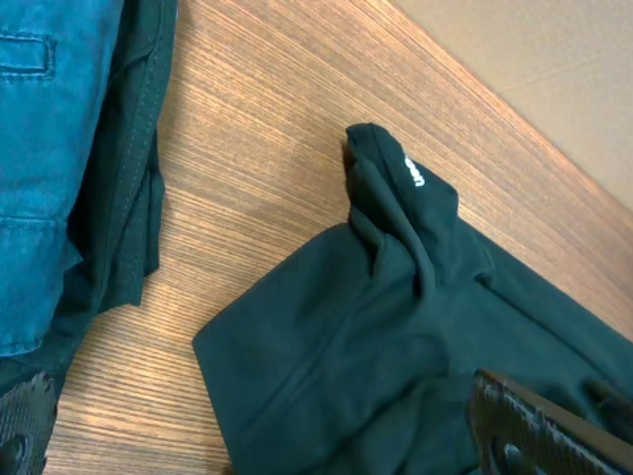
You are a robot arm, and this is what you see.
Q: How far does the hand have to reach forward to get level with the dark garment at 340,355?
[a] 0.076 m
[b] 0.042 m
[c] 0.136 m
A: c
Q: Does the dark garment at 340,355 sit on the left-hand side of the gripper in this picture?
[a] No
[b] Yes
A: a
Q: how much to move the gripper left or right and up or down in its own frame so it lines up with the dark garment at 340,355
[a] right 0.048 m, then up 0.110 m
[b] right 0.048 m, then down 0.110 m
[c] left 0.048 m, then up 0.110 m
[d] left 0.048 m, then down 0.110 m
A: b
